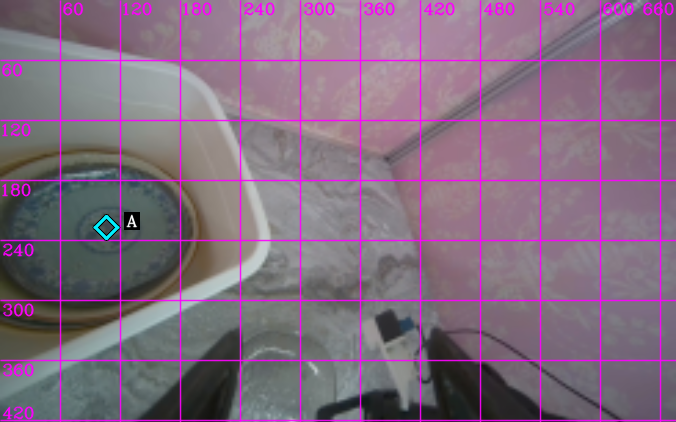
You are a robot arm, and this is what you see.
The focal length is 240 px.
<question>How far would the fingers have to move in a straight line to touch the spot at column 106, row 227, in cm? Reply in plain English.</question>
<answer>Estimated at 31.5 cm.</answer>
